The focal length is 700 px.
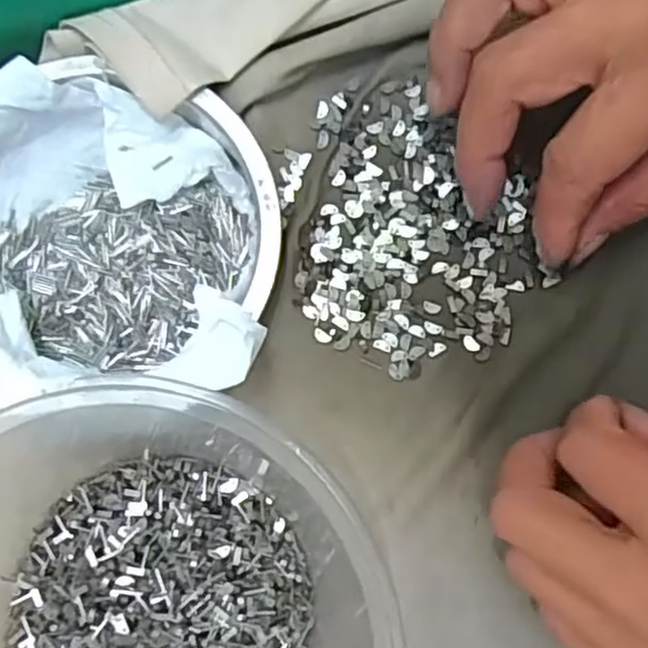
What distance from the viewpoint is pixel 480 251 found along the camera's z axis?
25.8 cm

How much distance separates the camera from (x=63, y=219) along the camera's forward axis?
0.848 feet

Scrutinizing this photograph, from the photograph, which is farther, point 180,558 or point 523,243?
point 523,243

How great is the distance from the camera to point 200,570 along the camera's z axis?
23.0cm

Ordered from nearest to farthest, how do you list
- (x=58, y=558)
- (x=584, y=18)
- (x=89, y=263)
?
(x=584, y=18) → (x=58, y=558) → (x=89, y=263)

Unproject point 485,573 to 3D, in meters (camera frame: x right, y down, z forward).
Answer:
(0.054, 0.084, 0.238)

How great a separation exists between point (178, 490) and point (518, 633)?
12.3cm

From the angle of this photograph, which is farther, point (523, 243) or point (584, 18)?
point (523, 243)

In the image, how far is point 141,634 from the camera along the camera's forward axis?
0.217 metres

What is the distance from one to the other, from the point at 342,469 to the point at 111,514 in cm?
7.9

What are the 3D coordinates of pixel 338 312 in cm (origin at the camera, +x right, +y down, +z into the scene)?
(0.5, -0.4, 25.3)

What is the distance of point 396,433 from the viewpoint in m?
0.246

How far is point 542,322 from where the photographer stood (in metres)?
0.254

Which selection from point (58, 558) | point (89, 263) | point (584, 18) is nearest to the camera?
point (584, 18)

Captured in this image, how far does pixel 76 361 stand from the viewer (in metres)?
0.250

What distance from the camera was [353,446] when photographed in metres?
0.245

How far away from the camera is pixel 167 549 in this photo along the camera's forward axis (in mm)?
230

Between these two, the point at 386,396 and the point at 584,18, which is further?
the point at 386,396

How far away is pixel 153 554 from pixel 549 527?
0.405 feet

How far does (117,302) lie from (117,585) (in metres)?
0.098

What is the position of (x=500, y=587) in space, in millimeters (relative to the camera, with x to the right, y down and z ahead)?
(59, 88, 238)

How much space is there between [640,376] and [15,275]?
22.5 centimetres
